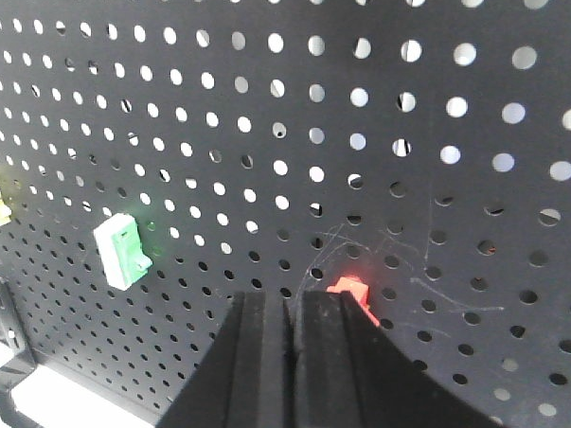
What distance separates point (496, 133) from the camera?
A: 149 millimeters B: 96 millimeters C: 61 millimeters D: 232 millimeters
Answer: A
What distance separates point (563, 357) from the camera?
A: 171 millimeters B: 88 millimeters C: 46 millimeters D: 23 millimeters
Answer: A
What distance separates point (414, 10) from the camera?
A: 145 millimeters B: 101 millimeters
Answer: A
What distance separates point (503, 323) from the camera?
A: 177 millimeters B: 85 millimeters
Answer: A
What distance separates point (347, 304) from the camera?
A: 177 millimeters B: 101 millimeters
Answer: B
